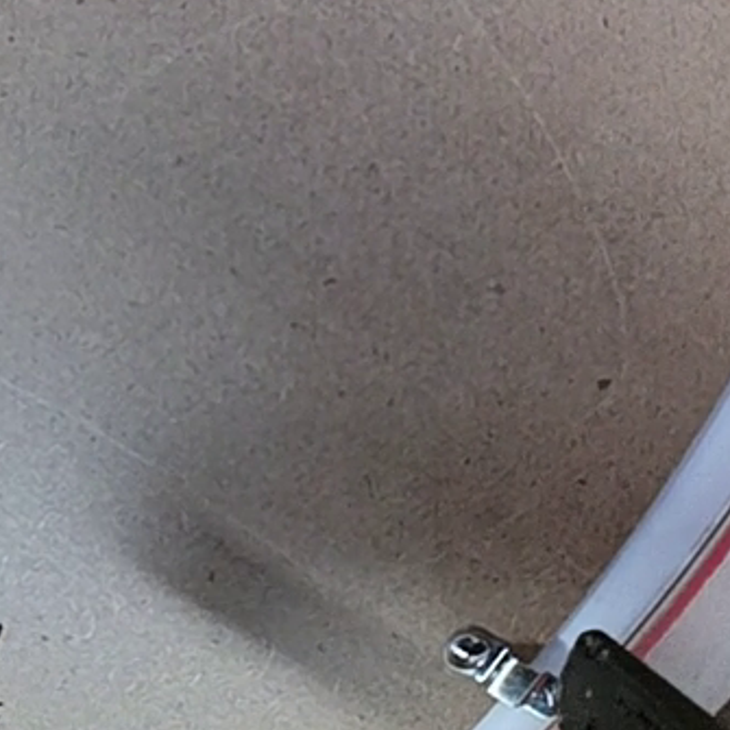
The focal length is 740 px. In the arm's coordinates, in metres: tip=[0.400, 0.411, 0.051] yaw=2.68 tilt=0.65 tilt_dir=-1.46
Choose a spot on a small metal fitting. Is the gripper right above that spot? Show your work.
Small metal fitting: at (480, 657)
Where the gripper would land: (332, 637)
Error right in the picture ≈ 0.024 m
Error up in the picture ≈ -0.003 m
Picture right, in the arm's axes = (cos(yaw), sin(yaw)) = (cos(2.68), sin(2.68)) = (-0.895, 0.445)
Picture up, in the arm's axes = (-sin(yaw), cos(yaw)) = (-0.445, -0.895)
Move = error right × picture right + error up × picture up = 0.024 × (-0.895, 0.445) + (-0.003) × (-0.445, -0.895) = (-0.020, 0.013) m
Target = tip + move = (0.400, 0.411) + (-0.020, 0.013) = (0.380, 0.424) m
Distance to move = √((-0.020)² + 0.013²) = 0.024 m
Lined up (within 0.02 m)? 0.024 ≥ 0.02, so no
